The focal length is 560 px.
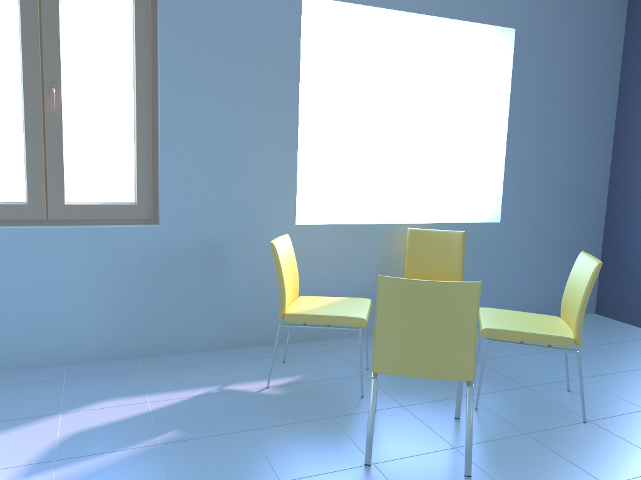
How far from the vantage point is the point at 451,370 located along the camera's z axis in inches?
76.2

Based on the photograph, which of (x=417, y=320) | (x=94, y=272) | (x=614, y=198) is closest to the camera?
(x=417, y=320)

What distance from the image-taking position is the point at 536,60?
12.1 feet

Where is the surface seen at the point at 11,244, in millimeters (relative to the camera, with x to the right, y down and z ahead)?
(-1485, 20, 2668)

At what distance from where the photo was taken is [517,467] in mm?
2019

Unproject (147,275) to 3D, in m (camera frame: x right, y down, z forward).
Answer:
(-0.91, 0.19, 2.93)

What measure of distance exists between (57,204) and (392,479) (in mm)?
2043

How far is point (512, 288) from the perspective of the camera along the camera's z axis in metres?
3.90

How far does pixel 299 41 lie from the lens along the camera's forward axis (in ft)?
10.1

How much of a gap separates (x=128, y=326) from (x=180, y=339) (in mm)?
289

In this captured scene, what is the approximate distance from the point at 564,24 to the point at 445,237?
5.76 ft

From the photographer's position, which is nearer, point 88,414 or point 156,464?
point 156,464

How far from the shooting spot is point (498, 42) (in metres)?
3.75

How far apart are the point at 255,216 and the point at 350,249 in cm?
63

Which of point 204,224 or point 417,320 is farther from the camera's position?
point 204,224

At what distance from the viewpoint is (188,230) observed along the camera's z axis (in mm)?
2979

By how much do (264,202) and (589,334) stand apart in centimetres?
234

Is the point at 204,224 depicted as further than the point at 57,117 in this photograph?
Yes

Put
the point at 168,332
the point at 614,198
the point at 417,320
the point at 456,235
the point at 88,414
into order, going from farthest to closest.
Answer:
the point at 614,198
the point at 456,235
the point at 168,332
the point at 88,414
the point at 417,320

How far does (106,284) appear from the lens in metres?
2.86

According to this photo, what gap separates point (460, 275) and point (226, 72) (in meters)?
1.75

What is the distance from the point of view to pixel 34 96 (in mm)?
2664

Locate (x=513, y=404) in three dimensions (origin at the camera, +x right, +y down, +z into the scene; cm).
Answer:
(89, 76, 255)
